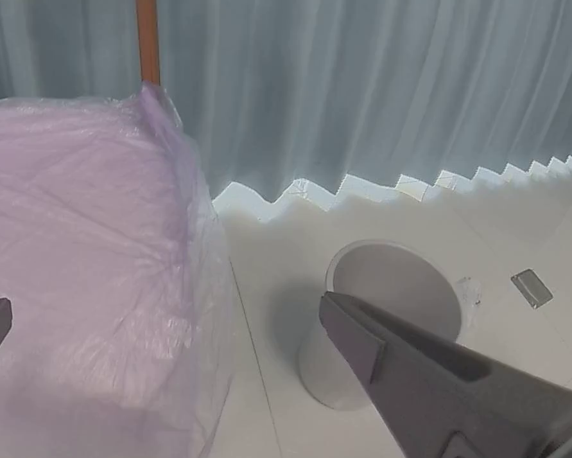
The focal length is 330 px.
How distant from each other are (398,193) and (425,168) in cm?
12.5

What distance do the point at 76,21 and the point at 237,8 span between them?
352mm

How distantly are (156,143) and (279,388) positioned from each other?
0.51 meters

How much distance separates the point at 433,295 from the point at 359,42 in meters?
0.59

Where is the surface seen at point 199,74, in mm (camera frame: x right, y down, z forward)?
(-172, -327, 645)

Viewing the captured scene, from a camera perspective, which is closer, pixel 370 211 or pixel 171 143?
pixel 171 143

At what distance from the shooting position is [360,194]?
114.2 cm

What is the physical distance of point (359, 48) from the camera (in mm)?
781

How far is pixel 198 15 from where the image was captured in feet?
1.85

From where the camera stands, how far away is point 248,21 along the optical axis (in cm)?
65.6

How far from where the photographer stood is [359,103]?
2.822 feet

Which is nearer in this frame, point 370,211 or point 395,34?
point 395,34

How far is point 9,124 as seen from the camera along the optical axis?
0.849 feet

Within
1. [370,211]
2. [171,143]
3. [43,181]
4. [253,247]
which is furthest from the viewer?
[370,211]

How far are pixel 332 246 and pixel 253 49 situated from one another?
54.6cm

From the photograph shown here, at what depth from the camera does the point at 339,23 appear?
757mm

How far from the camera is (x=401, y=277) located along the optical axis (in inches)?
25.20

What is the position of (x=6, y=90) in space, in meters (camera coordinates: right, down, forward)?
(-0.614, -0.289, 0.517)

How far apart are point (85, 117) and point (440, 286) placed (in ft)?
1.97

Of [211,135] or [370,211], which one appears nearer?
[211,135]

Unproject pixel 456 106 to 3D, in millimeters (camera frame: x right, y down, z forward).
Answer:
(559, -343, 1020)

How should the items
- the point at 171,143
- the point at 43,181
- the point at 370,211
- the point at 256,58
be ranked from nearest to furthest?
the point at 43,181
the point at 171,143
the point at 256,58
the point at 370,211

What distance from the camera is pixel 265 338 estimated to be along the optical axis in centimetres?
70.0
